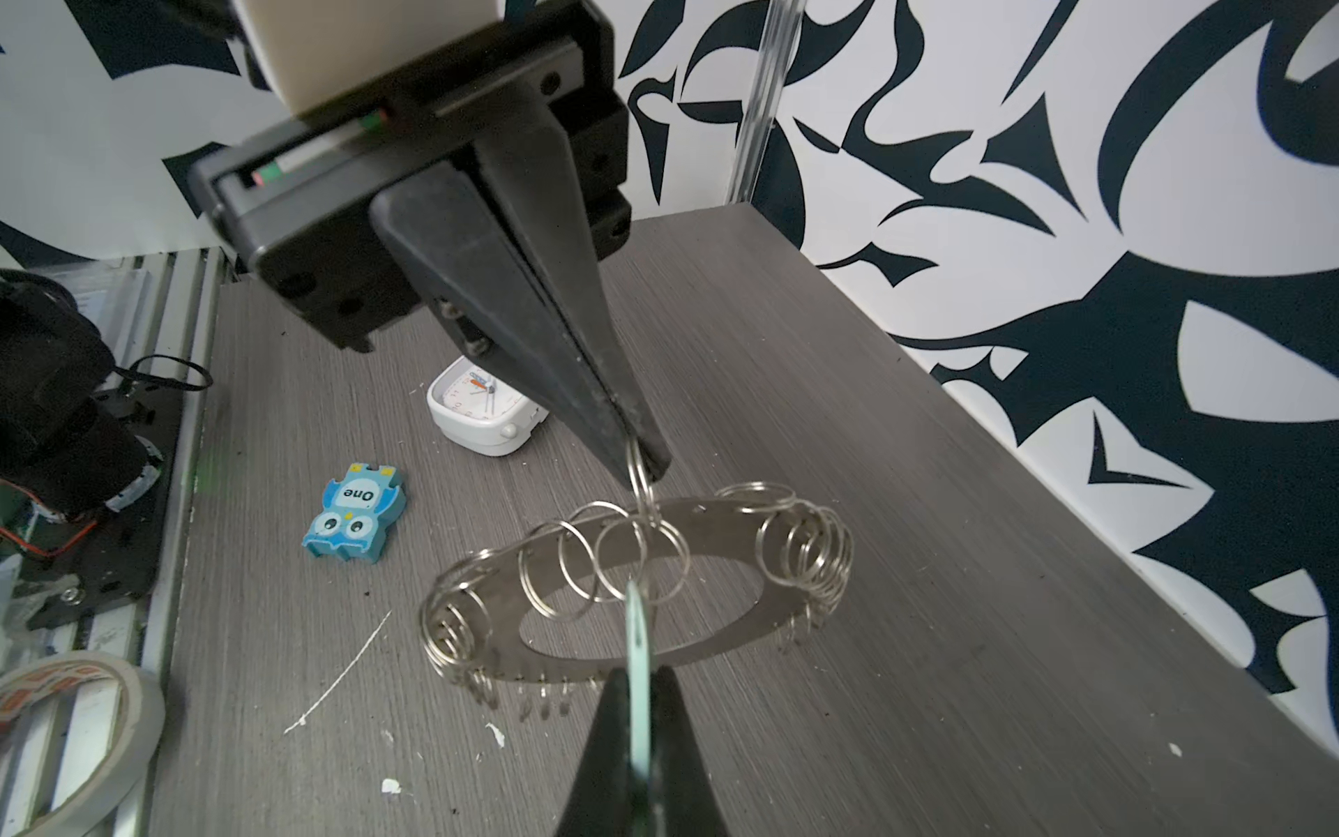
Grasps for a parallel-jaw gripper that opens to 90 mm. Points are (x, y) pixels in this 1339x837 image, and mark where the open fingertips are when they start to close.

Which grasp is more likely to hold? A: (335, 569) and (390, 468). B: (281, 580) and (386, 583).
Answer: A

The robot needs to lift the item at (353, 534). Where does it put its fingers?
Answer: [[312, 511], [412, 519]]

